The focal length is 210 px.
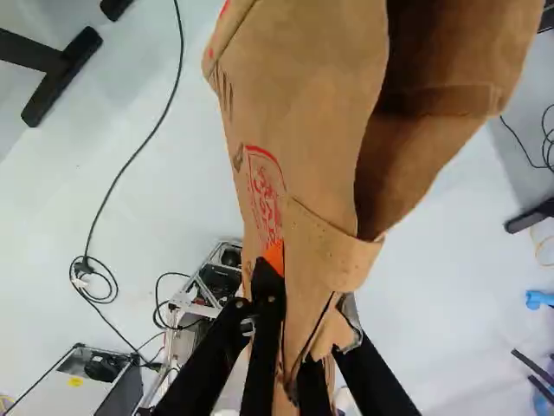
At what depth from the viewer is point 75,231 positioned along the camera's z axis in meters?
1.167

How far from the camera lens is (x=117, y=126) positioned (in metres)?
1.001

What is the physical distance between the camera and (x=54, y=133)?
1016 millimetres

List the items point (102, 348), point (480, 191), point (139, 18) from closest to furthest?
point (139, 18), point (480, 191), point (102, 348)

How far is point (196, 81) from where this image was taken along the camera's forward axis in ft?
3.071

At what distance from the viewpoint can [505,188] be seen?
1032 mm

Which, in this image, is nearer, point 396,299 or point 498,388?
point 396,299

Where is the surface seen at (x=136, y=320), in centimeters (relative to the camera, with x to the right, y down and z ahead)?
(-96.9, 68.0, 133.3)

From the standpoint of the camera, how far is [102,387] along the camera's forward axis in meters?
1.177

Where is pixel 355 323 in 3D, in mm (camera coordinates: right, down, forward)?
(38, 58, 112)

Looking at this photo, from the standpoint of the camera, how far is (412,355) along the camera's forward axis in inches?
53.78

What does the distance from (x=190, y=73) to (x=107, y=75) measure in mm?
396

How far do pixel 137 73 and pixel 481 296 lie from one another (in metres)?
2.217

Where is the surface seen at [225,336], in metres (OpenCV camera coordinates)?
(-0.030, 0.062, 0.106)

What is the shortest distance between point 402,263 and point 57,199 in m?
1.973

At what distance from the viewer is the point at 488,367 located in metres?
1.384

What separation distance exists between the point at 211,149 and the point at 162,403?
1074 mm

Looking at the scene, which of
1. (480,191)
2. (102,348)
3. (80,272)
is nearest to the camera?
(480,191)

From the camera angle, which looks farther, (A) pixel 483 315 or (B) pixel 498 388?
(B) pixel 498 388

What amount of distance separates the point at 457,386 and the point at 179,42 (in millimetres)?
2683

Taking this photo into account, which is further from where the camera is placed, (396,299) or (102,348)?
(102,348)

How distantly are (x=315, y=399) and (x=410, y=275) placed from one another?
135.7 cm

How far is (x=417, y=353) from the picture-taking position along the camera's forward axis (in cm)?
135.8
